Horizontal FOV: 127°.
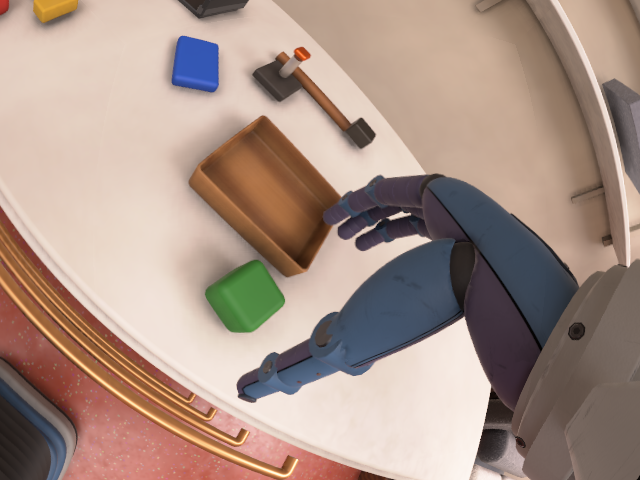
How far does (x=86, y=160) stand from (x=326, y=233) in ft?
0.87

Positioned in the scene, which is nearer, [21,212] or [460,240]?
[460,240]

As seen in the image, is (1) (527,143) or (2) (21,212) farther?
(1) (527,143)

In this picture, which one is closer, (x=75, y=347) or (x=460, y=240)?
(x=460, y=240)

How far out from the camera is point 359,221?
0.22 meters

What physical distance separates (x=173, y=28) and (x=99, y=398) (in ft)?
3.54

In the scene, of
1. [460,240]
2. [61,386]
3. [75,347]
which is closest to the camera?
[460,240]

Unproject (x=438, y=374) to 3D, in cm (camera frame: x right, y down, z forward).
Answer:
(21.6, 24.5, 45.8)

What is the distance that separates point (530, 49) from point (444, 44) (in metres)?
0.29

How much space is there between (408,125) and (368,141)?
26.33 inches

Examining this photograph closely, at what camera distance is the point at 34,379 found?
1.779 feet

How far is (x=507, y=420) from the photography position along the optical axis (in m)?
0.93

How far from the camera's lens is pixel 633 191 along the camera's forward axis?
2.140 feet

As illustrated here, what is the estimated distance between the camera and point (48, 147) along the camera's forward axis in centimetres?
17.5

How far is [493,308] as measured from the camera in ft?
0.21

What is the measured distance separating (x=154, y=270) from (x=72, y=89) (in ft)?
0.72

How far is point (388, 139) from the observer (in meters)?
0.56

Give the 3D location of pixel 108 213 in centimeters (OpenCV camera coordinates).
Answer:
(-18.8, -2.4, 20.8)

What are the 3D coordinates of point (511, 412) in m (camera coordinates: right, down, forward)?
(0.859, 0.774, 0.934)

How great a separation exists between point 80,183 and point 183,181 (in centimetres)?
10.6

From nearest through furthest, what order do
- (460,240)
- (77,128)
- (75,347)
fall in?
(460,240) < (77,128) < (75,347)

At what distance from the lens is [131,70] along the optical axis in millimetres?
246

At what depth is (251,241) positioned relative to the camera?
0.945 ft
